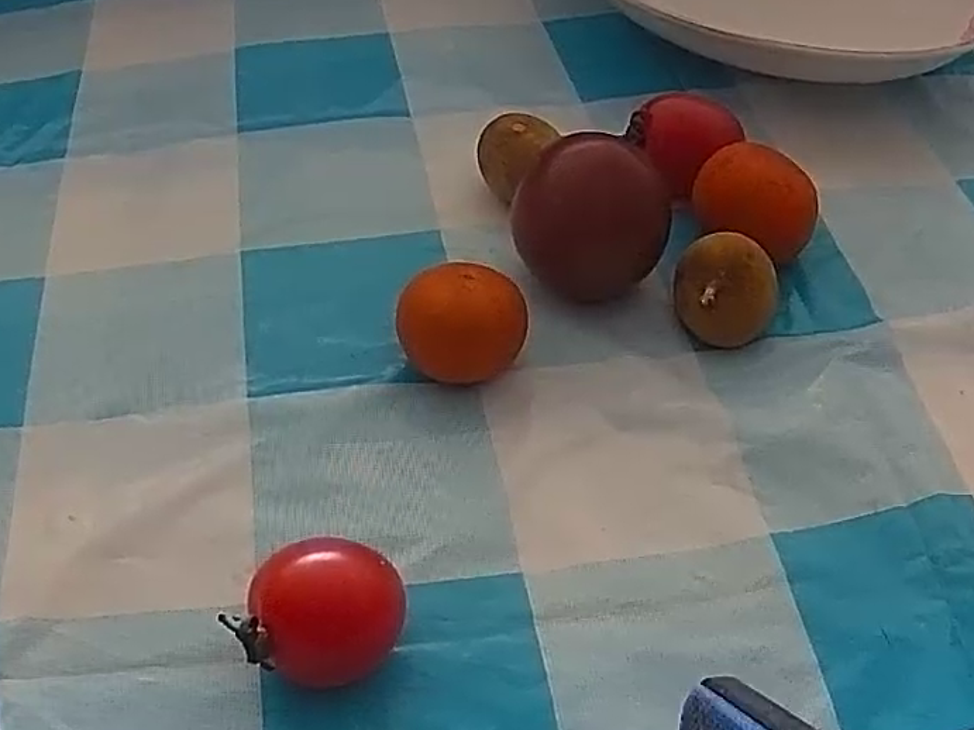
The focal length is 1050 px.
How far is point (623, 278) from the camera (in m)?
0.247
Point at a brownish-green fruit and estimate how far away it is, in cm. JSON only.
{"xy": [725, 289], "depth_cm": 23.6}
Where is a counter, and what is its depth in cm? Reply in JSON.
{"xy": [161, 251], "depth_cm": 28.3}
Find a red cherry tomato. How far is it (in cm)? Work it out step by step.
Position in the image: (326, 610)
Opposite edges: (275, 673), (372, 548)
Size in pixels = √((372 - 275)² + (673 - 548)²) = 158 px
Real size ≈ 2.9 cm
Depth = focal length · real size / size in pixels = 1050 · 2.9 / 158 = 19.3 cm
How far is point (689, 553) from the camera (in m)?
0.209
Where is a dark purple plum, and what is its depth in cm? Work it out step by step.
Position in the image: (591, 216)
Opposite edges: (548, 290), (636, 148)
Size in pixels = √((636 - 548)² + (290 - 148)²) = 167 px
Real size ≈ 4.1 cm
Depth = focal length · real size / size in pixels = 1050 · 4.1 / 167 = 25.8 cm
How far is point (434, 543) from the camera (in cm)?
21.7
